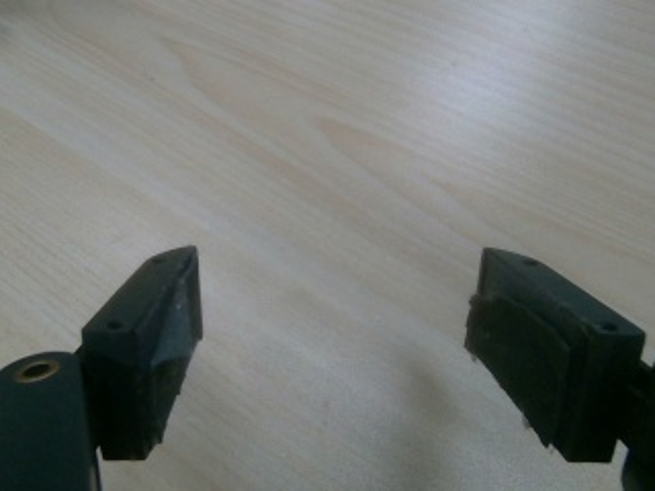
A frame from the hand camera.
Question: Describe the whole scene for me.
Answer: Two gripper fingers reach in from the lower left and lower right, held apart with nothing between them. Behind them is a surface with a wood-grain pattern, with a bright patch of reflected light toward the upper right. No other objects are clearly visible on the surface.

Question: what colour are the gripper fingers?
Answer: Black

Question: Need depth of pixel (33, 281) from the camera. Measure in cm.
Answer: 13.1 cm

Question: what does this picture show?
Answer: A wrist camera view of an open, empty gripper over a bare wood-grain surface.

